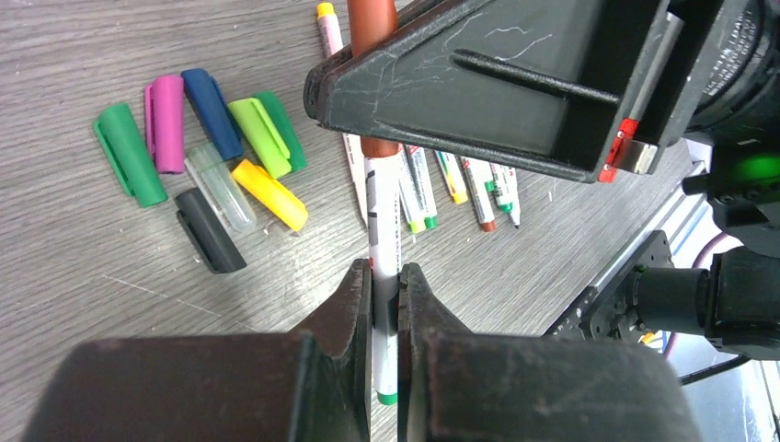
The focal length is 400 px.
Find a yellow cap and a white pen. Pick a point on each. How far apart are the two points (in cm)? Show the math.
Yellow cap: pixel (277, 198), depth ≈ 19.2 cm
White pen: pixel (326, 22), depth ≈ 21.8 cm
Difference in the image plane ≈ 10.1 cm
Depth difference = 21.8 - 19.2 = 2.6 cm
Distance = √(difference in the image plane² + depth difference²) = √(10.1² + 2.6²) = 10.4 cm
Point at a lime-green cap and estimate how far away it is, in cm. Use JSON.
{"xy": [418, 225], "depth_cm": 24.6}
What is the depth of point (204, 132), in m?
0.184
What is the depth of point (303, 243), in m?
0.209
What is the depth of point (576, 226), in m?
0.366
